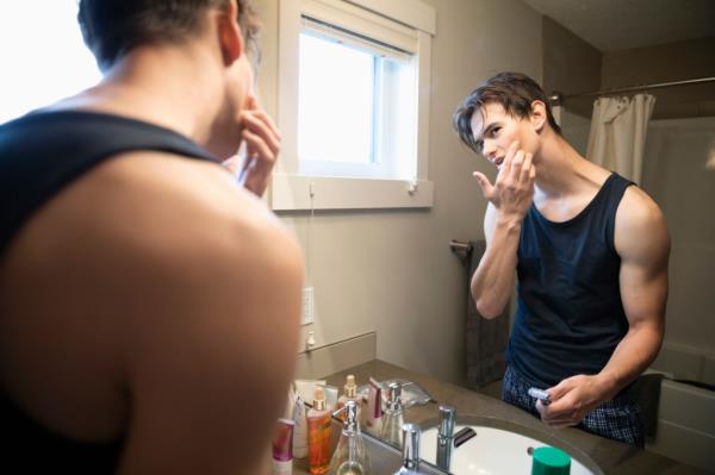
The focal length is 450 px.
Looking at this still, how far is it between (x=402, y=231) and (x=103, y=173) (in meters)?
1.10

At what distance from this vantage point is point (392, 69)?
1299mm

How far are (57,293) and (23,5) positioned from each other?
0.77m

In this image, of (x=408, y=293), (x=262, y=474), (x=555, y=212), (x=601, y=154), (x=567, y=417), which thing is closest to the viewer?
(x=262, y=474)

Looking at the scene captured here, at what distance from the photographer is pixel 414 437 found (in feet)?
2.67

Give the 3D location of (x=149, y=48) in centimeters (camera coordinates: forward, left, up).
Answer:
(36, 17, 15)

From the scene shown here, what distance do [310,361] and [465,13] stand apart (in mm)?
1160

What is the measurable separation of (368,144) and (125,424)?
1092mm

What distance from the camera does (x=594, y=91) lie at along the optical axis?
6.31 ft

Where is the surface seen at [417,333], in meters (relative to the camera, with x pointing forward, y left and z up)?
(1.37, -0.18, -0.29)

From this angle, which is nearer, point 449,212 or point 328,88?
point 328,88

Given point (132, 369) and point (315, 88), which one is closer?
point (132, 369)

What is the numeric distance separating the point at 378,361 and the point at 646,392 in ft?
2.23

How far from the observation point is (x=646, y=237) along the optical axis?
87 centimetres

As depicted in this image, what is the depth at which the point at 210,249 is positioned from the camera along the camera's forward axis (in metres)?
0.26

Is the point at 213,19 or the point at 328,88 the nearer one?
the point at 213,19

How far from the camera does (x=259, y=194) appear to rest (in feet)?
2.05

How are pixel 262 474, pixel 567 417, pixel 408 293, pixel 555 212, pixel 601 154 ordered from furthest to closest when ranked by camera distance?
pixel 601 154, pixel 408 293, pixel 555 212, pixel 567 417, pixel 262 474

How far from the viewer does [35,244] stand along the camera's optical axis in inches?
10.0

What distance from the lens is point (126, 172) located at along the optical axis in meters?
0.26

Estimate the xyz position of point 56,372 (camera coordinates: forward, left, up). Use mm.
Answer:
(269, 179, -80)

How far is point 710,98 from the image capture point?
183 centimetres

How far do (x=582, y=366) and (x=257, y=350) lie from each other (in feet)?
2.89
